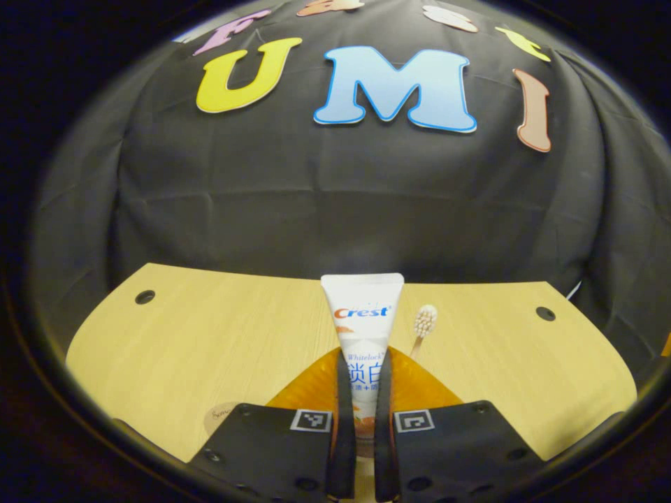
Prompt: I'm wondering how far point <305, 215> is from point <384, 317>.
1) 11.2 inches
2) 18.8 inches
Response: 2

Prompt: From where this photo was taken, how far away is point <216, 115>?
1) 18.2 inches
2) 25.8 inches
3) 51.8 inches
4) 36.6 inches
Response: 1

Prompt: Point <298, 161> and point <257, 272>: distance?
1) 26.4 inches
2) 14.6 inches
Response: 2

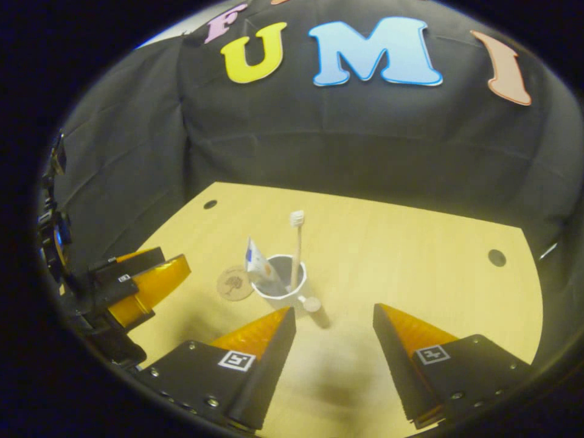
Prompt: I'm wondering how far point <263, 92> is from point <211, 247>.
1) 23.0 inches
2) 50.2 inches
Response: 1

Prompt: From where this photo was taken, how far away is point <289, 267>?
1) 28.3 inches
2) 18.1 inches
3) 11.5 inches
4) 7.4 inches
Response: 3

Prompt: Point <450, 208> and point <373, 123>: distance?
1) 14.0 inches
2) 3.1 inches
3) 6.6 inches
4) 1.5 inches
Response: 1

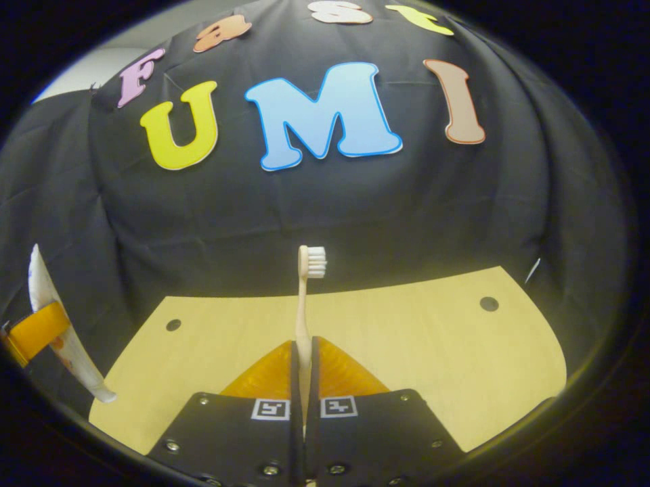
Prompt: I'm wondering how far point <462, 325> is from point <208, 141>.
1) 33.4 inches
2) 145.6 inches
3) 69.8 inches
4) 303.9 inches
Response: 1

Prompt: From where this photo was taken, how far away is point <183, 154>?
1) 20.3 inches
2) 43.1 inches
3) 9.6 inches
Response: 1

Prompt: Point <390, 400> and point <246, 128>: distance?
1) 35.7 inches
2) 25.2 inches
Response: 2

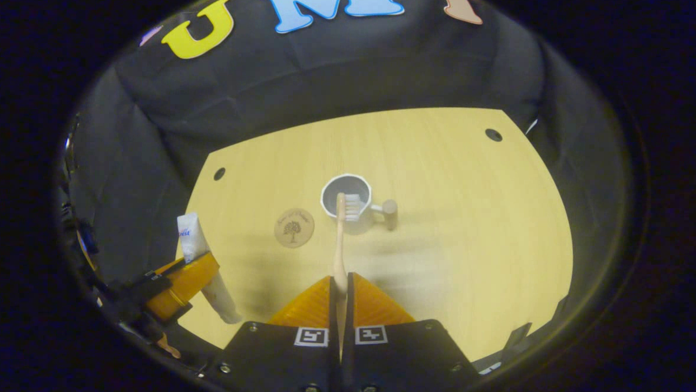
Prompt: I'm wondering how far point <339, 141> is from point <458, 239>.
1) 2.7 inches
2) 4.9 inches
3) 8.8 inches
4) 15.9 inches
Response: 4

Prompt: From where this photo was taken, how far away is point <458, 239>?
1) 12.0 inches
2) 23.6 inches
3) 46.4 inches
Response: 1

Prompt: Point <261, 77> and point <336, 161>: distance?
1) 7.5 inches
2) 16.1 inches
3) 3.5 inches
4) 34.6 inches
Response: 2

